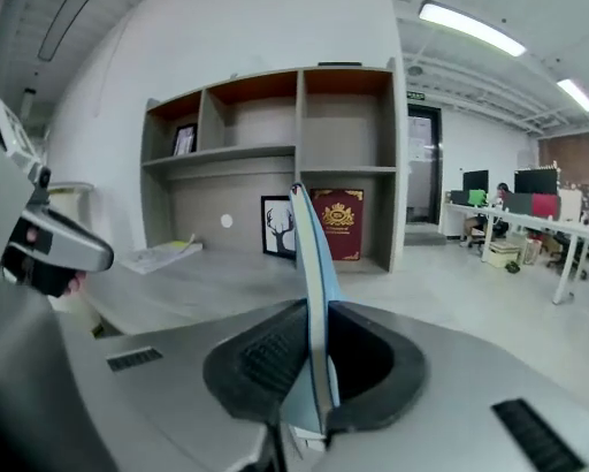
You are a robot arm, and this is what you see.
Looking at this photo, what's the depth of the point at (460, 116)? roughly 1.96 m
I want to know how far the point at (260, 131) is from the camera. roughly 0.54 m
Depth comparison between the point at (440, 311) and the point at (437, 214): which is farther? the point at (437, 214)
